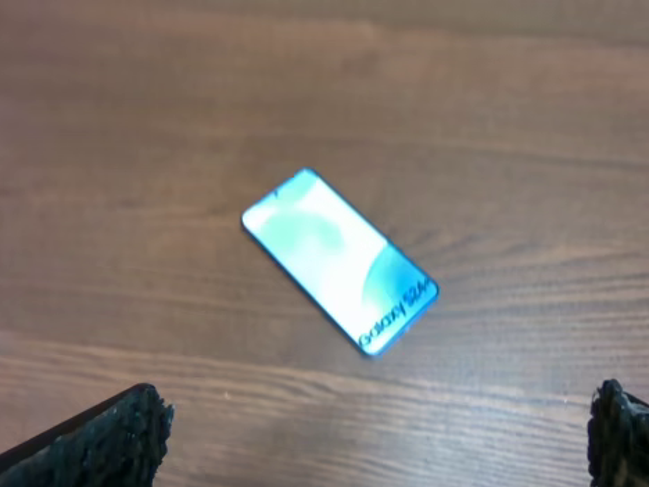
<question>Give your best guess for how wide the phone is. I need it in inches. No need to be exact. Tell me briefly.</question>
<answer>About 3 inches, judging by the image.</answer>
